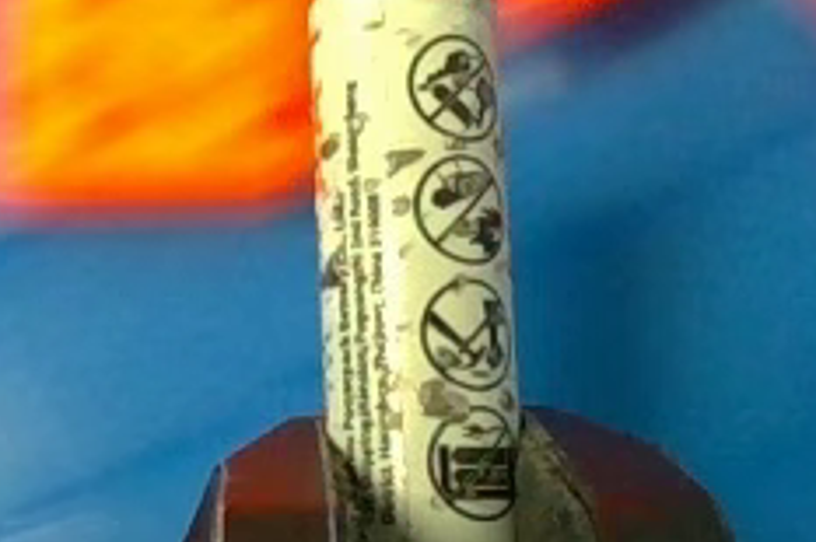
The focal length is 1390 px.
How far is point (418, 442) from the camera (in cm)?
9.3
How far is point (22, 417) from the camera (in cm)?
13.5
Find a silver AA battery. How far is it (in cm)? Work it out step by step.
Pixel: (422, 372)
Edge pixels: (322, 313), (508, 305)
Span in the image = √((508 - 322)² + (313 - 305)²) = 186 px
Physical span ≈ 1.3 cm
Depth = focal length · physical span / span in the image = 1390 · 1.3 / 186 = 9.7 cm
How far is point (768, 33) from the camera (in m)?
0.14
